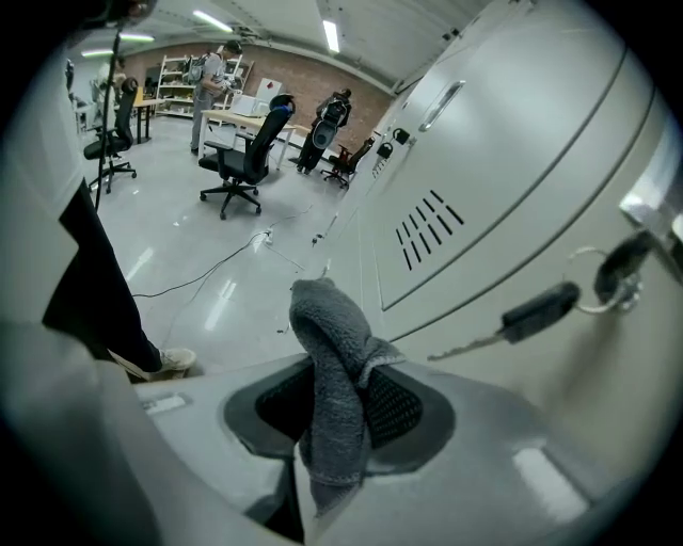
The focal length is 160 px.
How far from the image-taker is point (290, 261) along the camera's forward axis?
4.650 feet

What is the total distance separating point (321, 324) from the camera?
90 millimetres

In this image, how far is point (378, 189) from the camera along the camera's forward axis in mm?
294

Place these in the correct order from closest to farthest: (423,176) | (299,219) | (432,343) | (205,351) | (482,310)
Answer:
(482,310)
(432,343)
(423,176)
(205,351)
(299,219)

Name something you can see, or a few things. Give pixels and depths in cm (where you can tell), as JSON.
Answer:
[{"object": "door", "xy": [513, 180]}, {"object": "cloth", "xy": [327, 331], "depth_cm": 8.9}, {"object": "key", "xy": [544, 310]}, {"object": "chair", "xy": [240, 160], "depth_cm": 113.4}]

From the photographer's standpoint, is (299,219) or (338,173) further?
(338,173)

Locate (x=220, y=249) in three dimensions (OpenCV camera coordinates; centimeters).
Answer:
(-99.6, -19.1, 114.0)

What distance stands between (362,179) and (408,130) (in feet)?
0.70

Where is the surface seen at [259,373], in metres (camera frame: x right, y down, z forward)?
(-0.039, 0.049, 0.065)

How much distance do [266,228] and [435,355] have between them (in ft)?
5.67

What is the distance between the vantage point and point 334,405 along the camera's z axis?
0.246ft

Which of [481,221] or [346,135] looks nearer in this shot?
[481,221]

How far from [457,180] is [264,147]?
164.6 cm

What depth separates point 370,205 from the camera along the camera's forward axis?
0.986 feet

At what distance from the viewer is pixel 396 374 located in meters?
0.07

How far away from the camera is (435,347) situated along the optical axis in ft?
0.29

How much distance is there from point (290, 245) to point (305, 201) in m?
1.06

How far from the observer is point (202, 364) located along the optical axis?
662 mm
